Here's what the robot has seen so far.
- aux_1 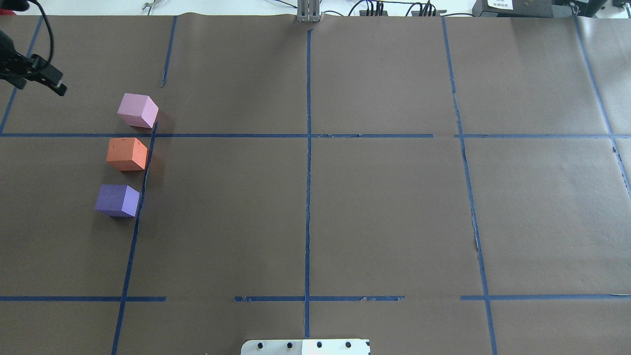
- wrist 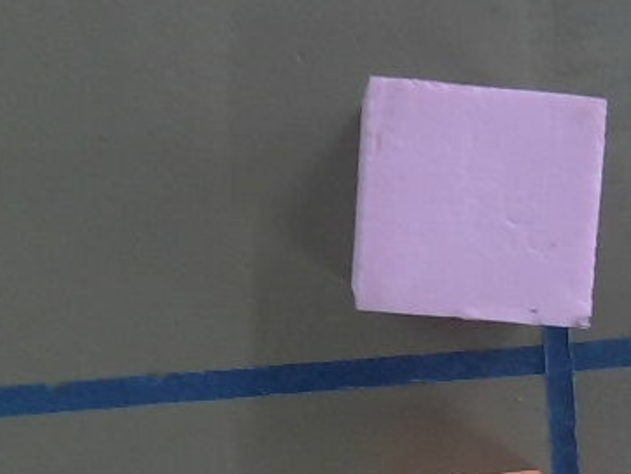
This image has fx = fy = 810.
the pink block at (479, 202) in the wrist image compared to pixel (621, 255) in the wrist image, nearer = The pink block at (479, 202) in the wrist image.
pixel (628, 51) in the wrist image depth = 26.6 cm.
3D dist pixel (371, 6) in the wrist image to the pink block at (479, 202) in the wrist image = 9.0 cm.
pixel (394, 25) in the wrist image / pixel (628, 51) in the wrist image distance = 8.0 cm.
